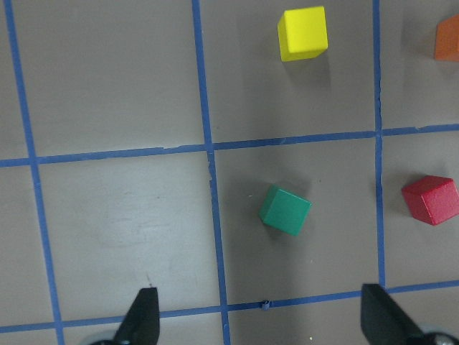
What would you say the width of the green block at (x=284, y=210) is?
1. 0.030 meters
2. 0.059 meters
3. 0.117 meters
2
